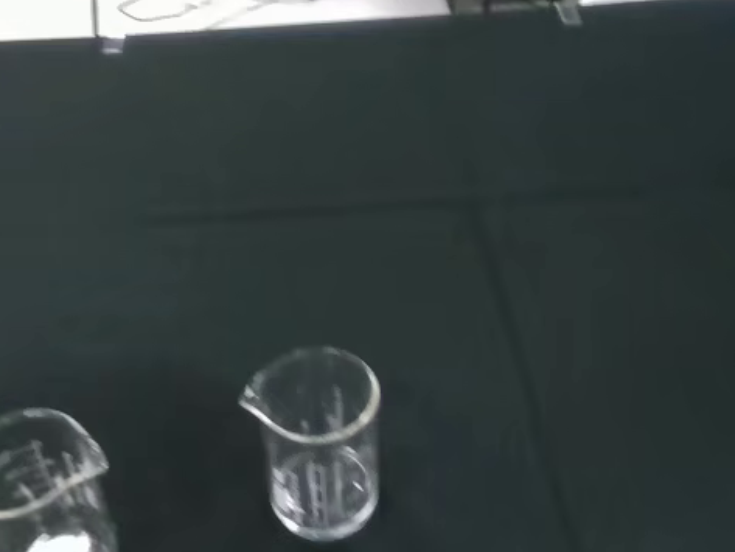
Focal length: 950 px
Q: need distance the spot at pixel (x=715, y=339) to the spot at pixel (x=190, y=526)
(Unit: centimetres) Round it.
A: The spot at pixel (x=715, y=339) and the spot at pixel (x=190, y=526) are 38 cm apart.
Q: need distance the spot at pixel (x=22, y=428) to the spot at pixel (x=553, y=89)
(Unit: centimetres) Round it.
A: The spot at pixel (x=22, y=428) and the spot at pixel (x=553, y=89) are 61 cm apart.
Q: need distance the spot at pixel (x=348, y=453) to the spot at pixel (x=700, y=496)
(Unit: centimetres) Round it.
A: The spot at pixel (x=348, y=453) and the spot at pixel (x=700, y=496) are 22 cm apart.
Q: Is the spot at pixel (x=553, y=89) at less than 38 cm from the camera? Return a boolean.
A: false
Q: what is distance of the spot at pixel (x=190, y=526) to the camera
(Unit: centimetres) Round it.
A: The range from the camera to the spot at pixel (x=190, y=526) is 57 cm.
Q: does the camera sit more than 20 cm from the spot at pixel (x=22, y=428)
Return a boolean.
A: true
